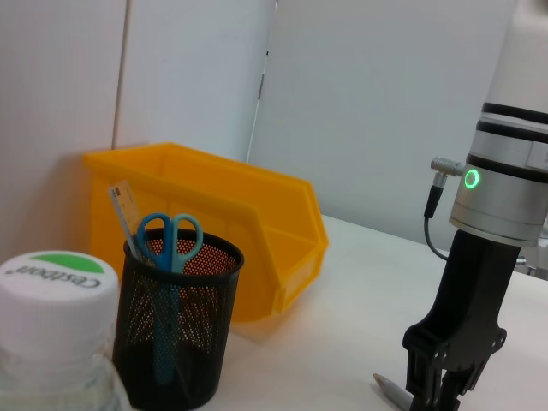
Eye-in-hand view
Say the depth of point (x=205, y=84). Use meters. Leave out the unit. 0.724
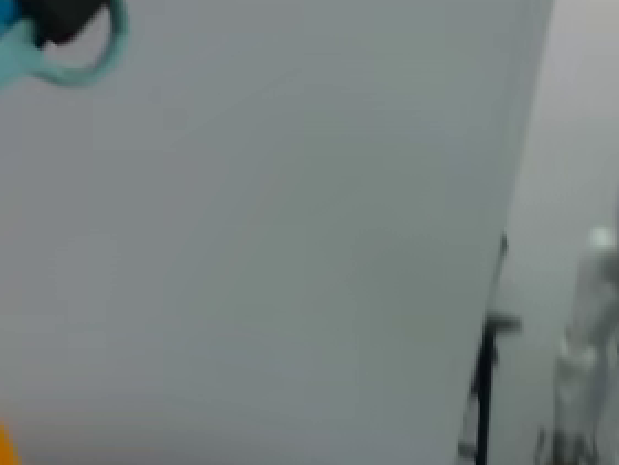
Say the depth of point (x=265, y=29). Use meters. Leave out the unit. 0.844
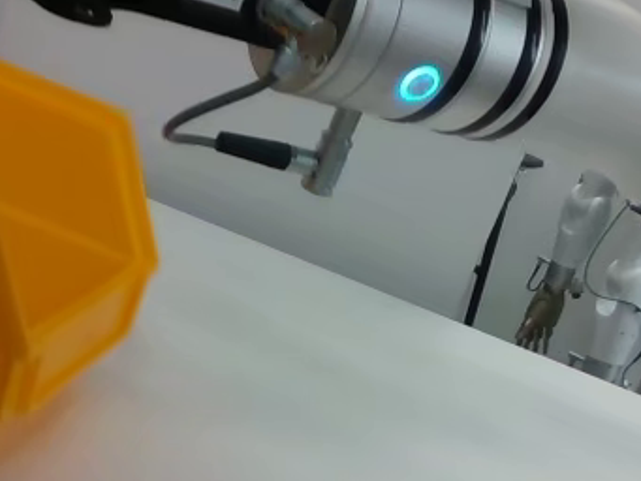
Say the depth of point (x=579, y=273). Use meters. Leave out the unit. 2.365
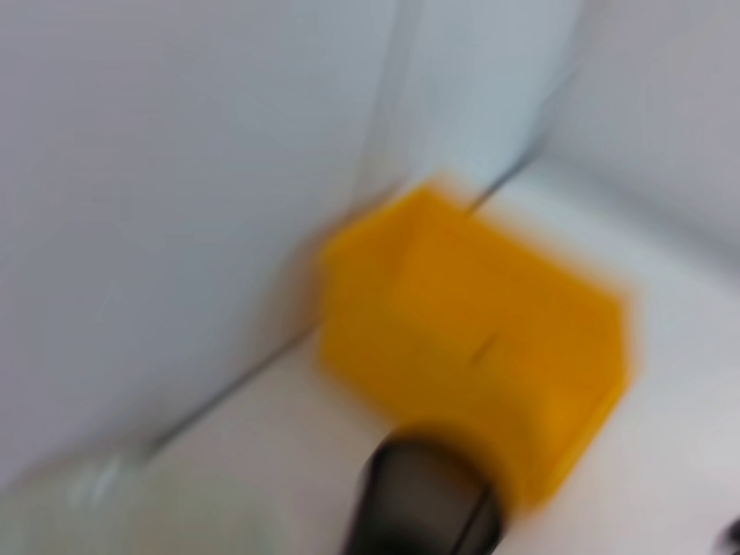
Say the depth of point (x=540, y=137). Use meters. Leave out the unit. 0.908
